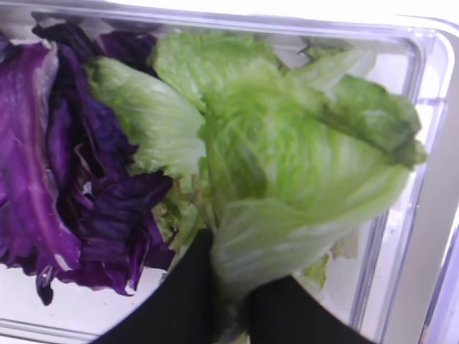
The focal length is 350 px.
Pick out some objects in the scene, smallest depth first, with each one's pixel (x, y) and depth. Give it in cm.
purple cabbage: [133, 49], 14.4 cm
clear plastic container: [337, 269], 18.1 cm

